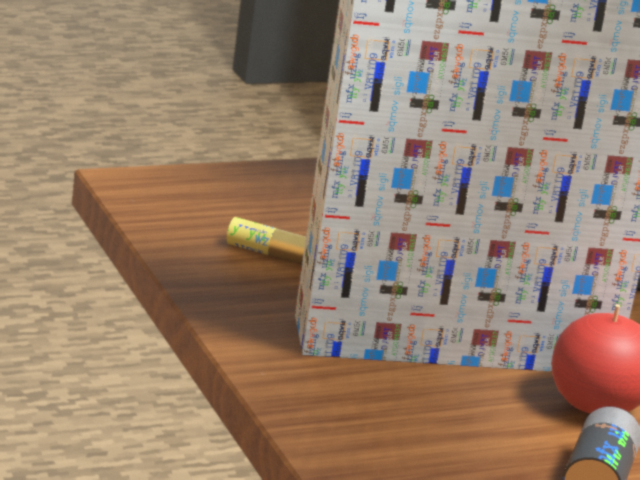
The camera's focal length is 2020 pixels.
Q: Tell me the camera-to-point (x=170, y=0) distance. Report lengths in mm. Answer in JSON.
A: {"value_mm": 4344}
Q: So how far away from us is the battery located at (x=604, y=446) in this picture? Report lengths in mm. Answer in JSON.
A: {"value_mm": 1094}
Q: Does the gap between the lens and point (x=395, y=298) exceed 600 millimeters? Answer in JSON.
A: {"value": true}
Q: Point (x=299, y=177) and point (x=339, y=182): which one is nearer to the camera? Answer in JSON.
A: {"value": "point (x=339, y=182)"}
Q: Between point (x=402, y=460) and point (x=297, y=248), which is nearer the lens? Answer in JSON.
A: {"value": "point (x=402, y=460)"}
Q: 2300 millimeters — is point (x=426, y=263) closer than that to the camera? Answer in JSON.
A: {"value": true}
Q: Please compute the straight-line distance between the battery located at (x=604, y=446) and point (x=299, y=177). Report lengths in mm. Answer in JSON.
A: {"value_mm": 424}
